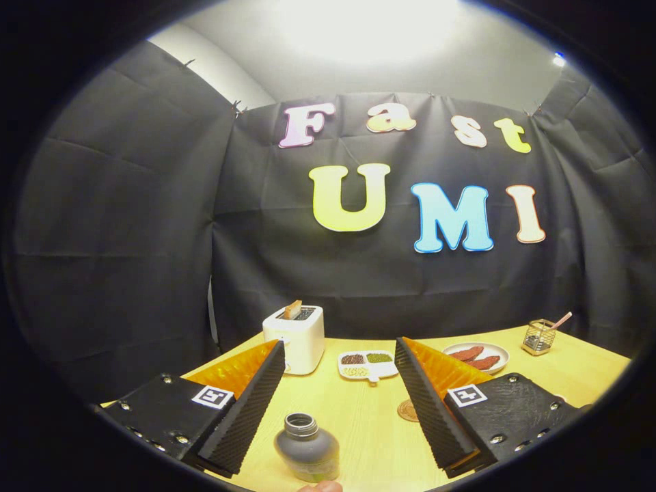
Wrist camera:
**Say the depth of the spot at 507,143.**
Roughly 0.748 meters

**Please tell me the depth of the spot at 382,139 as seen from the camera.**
Roughly 0.864 meters

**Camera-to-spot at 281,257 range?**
Roughly 0.844 meters

